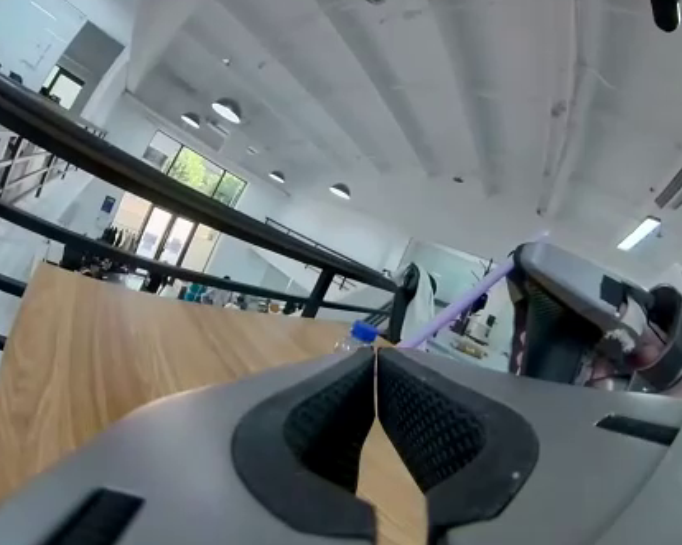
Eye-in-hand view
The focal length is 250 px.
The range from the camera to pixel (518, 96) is 84.5 in.
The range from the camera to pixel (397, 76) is 116.5 in.
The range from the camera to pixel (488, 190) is 176.7 in.
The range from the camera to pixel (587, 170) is 95.9 in.
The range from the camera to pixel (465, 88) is 94.5 in.
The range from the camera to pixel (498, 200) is 178.4 in.
